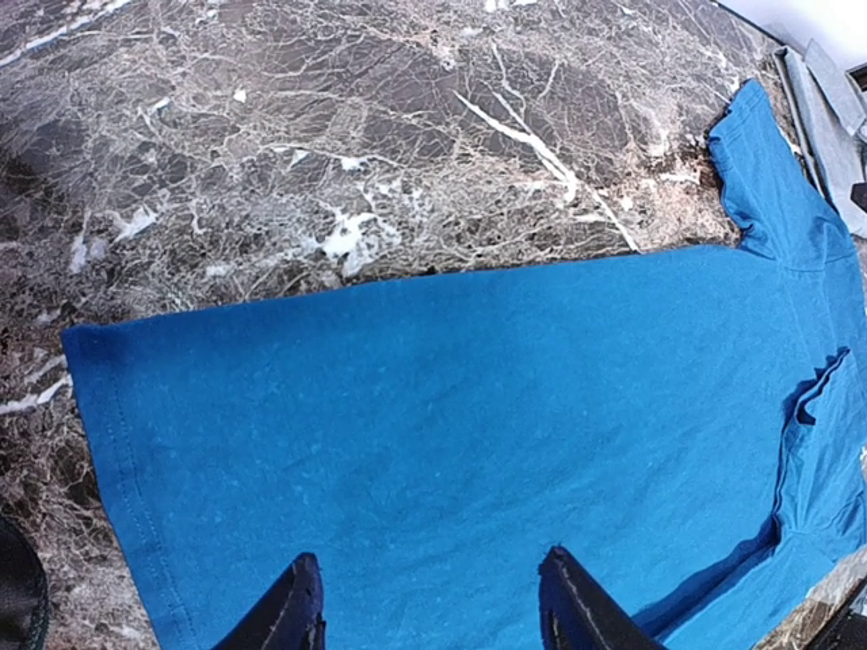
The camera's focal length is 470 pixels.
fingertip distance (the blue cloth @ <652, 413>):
19.2cm.
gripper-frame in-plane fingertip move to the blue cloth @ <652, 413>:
12.6cm to the right; 5.4cm down.
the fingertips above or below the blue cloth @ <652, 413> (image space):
Below.
